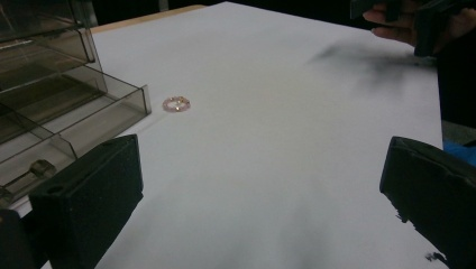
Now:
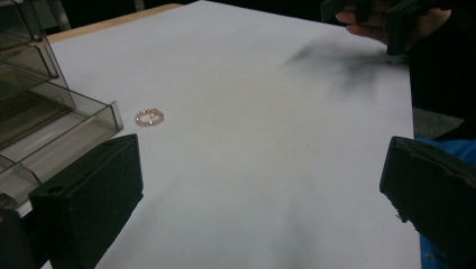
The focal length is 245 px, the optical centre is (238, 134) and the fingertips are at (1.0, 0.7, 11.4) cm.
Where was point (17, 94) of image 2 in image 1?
[53, 77]
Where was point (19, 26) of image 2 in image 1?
[65, 11]
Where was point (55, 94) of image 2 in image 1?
[90, 78]
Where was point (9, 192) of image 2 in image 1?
[49, 159]
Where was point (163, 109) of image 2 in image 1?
[189, 97]
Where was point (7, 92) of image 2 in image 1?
[44, 74]
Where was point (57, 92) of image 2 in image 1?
[92, 75]
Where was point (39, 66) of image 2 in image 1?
[79, 50]
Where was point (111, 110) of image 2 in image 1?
[142, 93]
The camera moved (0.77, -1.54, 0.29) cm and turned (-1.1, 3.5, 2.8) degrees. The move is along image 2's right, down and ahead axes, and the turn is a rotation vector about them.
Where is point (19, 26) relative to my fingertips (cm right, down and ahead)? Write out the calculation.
Match in image 1: (65, 11)
Lens distortion: small
With the camera's turn undone = (65, 11) rotated by (1.1, -3.5, -2.8) degrees = (33, 8)
Parallax in y = 8 − 26 = -18 px
Pixels from centre = 8 − 134 = -126 px
Depth = (focal length × move down − pixels from centre × move ahead) ÷ parallax = (245 × (-1.54) − (-126) × 0.29) ÷ (-18) = (-377.3 − (-36.54)) ÷ (-18) = -340.76 ÷ (-18) = 18.9 cm
Right of the camera ≈ -17.0 cm
Down from the camera ≈ -8.5 cm
Offset = (right, down, depth) − fingertips = (-17.0, -8.5, 18.9) − (1.0, 0.7, 11.4) = (-18.0, -9.2, 7.5) cm
Between the fingers? no
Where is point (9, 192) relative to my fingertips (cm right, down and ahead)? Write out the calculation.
Match in image 1: (49, 159)
Lens distortion: small
With the camera's turn undone = (49, 159) rotated by (1.1, -3.5, -2.8) degrees = (26, 165)
Parallax in y = 165 − 192 = -27 px
Pixels from centre = 165 − 134 = 31 px
Depth = (focal length × move down − pixels from centre × move ahead) ÷ parallax = (245 × (-1.54) − 31 × 0.29) ÷ (-27) = (-377.3 − 8.99) ÷ (-27) = -386.29 ÷ (-27) = 14.3 cm
Right of the camera = (x − centre x) × depth ÷ focal length = (9 − 238) × 14.3 ÷ 245 = -13.4 cm
Down from the camera = (y − centre y) × depth ÷ focal length = (192 − 134) × 14.3 ÷ 245 = 3.4 cm
Offset = (right, down, depth) − fingertips = (-13.4, 3.4, 14.3) − (1.0, 0.7, 11.4) = (-14.4, 2.7, 2.9) cm
Between the fingers? no
